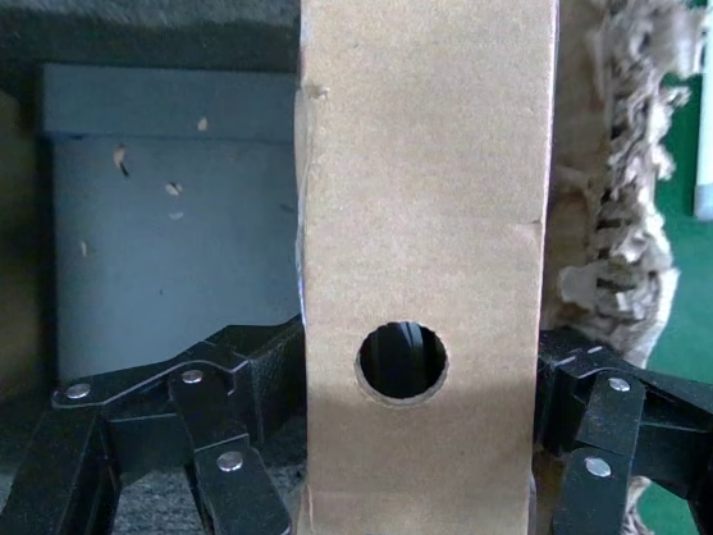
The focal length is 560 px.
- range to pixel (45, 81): 339 mm
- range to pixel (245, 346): 123 mm
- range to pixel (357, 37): 116 mm
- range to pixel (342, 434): 123 mm
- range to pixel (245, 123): 355 mm
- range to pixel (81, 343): 372 mm
